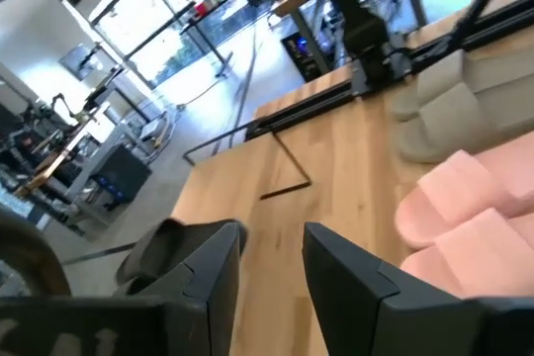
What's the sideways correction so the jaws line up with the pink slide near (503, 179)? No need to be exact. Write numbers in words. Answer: Right thirty-one centimetres
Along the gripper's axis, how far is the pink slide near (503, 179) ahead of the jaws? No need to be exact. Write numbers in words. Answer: Twenty-eight centimetres
